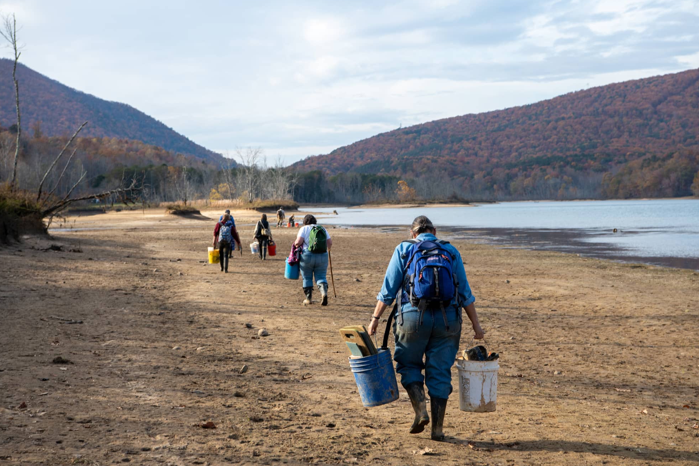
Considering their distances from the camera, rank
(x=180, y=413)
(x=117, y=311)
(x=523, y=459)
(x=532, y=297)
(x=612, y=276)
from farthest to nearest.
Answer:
(x=612, y=276)
(x=532, y=297)
(x=117, y=311)
(x=180, y=413)
(x=523, y=459)

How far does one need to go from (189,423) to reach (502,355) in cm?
462

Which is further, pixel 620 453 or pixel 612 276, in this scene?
pixel 612 276

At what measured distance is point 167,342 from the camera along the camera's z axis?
28.2 feet

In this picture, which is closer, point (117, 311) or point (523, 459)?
point (523, 459)

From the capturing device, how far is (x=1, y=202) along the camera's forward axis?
67.8ft

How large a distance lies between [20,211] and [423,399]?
22505 millimetres

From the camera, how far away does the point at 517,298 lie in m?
13.4

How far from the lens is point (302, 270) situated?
1198 cm

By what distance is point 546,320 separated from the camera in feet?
36.1

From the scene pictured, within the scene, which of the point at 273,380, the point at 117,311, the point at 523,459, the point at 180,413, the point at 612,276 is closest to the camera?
the point at 523,459

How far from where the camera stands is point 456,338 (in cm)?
500

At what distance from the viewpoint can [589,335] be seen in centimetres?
980

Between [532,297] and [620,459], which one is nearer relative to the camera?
[620,459]

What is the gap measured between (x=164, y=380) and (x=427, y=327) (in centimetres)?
321

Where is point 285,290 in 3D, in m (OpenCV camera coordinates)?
(-1.47, 1.33, 14.25)

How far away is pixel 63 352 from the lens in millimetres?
7580

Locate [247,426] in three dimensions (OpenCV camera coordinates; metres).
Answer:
(-0.87, 1.65, 5.28)

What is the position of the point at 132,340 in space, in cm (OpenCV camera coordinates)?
(-300, 149, 855)

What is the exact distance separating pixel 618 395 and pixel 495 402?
2159 mm

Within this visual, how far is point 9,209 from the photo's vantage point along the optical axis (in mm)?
21602

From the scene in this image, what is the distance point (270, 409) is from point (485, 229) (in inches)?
1656

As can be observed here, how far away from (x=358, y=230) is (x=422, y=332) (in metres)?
38.9
